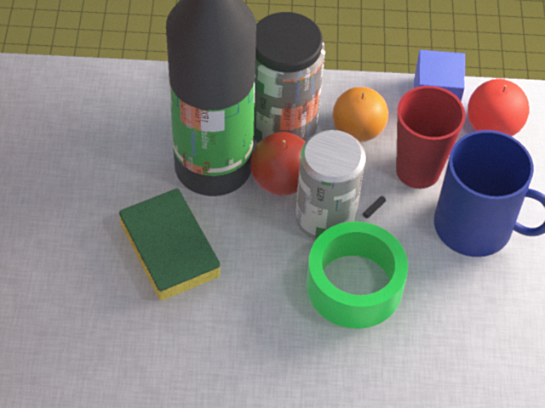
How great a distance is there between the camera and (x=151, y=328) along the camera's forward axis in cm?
126.2

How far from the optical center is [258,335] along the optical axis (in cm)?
126.2

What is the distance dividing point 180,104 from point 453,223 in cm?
31.5

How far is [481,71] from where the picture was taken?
8.771 feet

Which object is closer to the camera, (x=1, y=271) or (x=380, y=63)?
(x=1, y=271)

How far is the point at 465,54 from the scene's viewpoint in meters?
2.70

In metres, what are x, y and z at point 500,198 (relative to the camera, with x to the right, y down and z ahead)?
(0.229, -0.006, 1.229)

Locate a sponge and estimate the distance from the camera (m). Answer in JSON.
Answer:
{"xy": [169, 244], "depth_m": 1.288}

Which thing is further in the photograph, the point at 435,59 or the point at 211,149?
the point at 435,59

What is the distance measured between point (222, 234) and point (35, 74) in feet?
1.03

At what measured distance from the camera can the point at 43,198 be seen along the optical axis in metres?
1.35

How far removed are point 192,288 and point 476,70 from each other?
1.53 metres

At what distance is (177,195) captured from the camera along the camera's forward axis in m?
1.32

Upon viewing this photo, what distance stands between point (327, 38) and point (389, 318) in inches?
59.68

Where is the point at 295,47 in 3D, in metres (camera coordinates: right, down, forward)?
(0.025, -0.165, 1.280)

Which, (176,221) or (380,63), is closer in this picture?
(176,221)

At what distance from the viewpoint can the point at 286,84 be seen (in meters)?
1.29

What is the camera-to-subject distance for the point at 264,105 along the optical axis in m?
1.33
